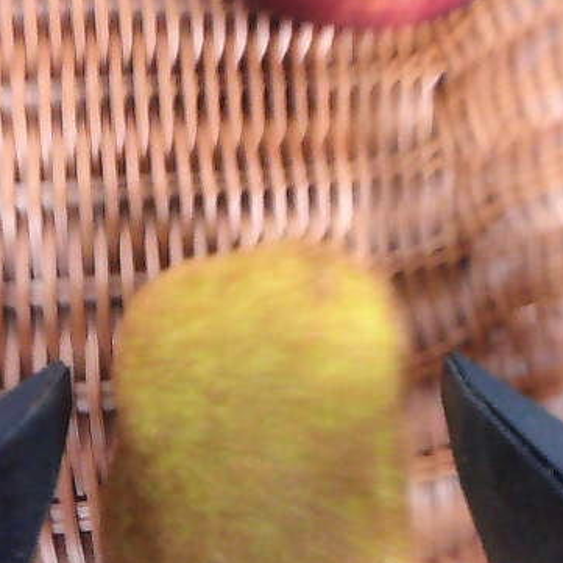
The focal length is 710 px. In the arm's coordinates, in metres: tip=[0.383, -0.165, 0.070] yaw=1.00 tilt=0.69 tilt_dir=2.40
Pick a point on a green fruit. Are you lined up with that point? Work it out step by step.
Green fruit: at (256, 471)
Going straight down, the gripper lands at: (265, 378)
Gap right in the picture: about -0.004 m
Gap up in the picture: about -0.014 m
Picture right, in the arm's axes = (cos(yaw), sin(yaw)) = (cos(1.00), sin(1.00)) = (0.540, 0.841)
Picture up, in the arm's axes = (-sin(yaw), cos(yaw)) = (-0.841, 0.540)
Move = gap right * picture right + gap up * picture up = -0.004 * (0.540, 0.841) + (-0.014) * (-0.841, 0.540) = (0.010, -0.011) m
Target = tip + move = (0.383, -0.165) + (0.010, -0.011) = (0.393, -0.176) m
Length of the move = sqrt(0.010^2 + (-0.011)^2) = 0.015 m
Lined up (within 0.02 m)? 0.015 < 0.02, so yes
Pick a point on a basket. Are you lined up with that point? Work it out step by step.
Basket: at (21, 106)
Going straight down, the gripper lands at: (265, 378)
Gap right in the picture: about -0.051 m
Gap up in the picture: about 0.063 m
Picture right, in the arm's axes = (cos(yaw), sin(yaw)) = (cos(1.00), sin(1.00)) = (0.540, 0.841)
Picture up, in the arm's axes = (-sin(yaw), cos(yaw)) = (-0.841, 0.540)
Move = gap right * picture right + gap up * picture up = -0.051 * (0.540, 0.841) + 0.063 * (-0.841, 0.540) = (-0.081, -0.009) m
Target = tip + move = (0.383, -0.165) + (-0.081, -0.009) = (0.302, -0.174) m
Length of the move = sqrt((-0.081)^2 + (-0.009)^2) = 0.081 m
Lined up (within 0.02 m)? 0.081 >= 0.02, so no
